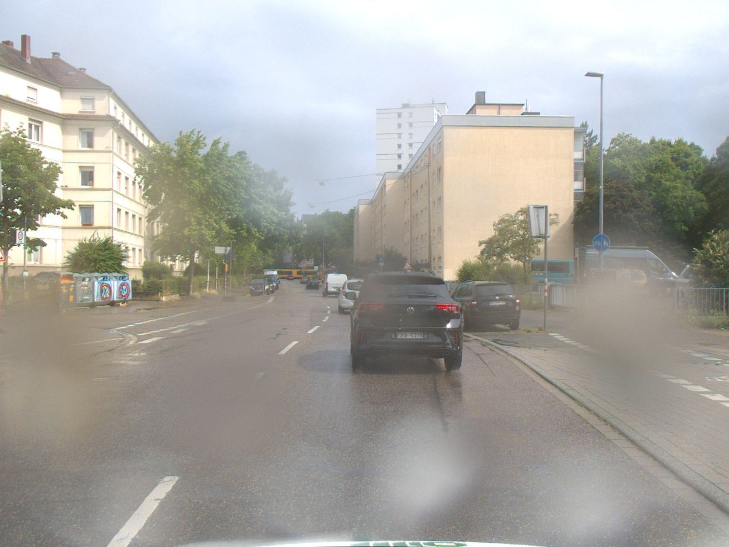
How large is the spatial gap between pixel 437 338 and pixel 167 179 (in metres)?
39.8

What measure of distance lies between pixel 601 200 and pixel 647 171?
798cm

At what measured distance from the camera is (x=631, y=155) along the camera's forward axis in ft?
239

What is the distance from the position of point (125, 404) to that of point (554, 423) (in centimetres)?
498

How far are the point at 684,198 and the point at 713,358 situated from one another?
58701 millimetres

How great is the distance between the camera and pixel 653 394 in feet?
29.1

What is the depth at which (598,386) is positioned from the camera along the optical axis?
373 inches

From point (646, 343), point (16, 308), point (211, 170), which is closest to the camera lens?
point (646, 343)

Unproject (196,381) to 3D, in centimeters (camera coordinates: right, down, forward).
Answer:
(-244, 149, 1071)

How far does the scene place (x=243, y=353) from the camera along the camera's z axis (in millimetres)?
14316

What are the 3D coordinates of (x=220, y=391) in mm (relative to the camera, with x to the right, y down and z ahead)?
(-1843, 1439, 9448)

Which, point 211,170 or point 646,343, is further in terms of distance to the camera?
point 211,170

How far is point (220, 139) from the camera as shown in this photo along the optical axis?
51337 mm

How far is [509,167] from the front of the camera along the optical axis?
69139mm

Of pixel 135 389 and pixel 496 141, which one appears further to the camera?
pixel 496 141

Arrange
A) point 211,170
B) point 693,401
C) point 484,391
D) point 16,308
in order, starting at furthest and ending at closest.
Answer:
point 211,170 → point 16,308 → point 484,391 → point 693,401

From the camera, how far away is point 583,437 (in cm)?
662

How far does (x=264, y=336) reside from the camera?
61.4 feet

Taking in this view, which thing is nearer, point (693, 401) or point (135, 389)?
point (693, 401)

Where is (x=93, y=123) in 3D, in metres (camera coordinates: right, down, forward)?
(-22.21, -11.72, 60.30)

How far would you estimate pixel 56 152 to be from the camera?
195 feet

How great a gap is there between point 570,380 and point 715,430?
11.6 ft

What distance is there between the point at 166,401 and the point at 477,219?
203 ft
